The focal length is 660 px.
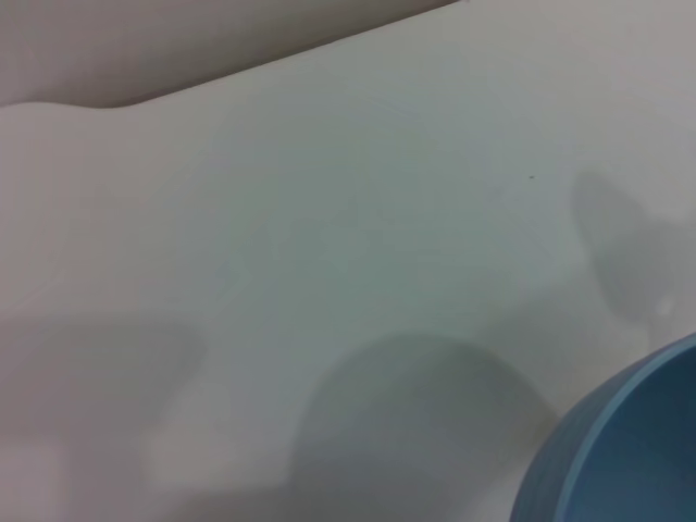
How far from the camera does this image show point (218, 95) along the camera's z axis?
1.267 ft

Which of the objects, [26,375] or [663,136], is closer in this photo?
[26,375]

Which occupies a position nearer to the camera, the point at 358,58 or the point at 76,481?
the point at 76,481

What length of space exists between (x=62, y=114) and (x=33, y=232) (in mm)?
74

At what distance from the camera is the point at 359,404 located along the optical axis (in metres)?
0.314

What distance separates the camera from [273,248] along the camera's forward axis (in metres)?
0.344

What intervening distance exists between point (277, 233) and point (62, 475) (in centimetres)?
15.1

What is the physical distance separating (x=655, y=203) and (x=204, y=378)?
0.995ft

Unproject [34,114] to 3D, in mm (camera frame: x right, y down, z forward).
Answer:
(-164, -80, 357)

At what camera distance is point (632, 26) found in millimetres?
514

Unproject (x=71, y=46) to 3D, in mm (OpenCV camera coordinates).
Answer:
(-146, -118, 363)

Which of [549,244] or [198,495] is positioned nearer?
[198,495]

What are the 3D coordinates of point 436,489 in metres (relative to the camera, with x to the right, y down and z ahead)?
(0.043, 0.103, 0.303)

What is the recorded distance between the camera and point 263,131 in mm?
380

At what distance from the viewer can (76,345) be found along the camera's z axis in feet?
0.988

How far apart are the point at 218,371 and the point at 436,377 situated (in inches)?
4.22

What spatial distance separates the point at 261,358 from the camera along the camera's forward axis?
314 millimetres

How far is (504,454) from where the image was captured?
1.047 ft

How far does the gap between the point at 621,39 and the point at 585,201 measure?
0.169 metres

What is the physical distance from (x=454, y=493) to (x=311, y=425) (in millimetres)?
72

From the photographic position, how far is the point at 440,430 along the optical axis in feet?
1.040
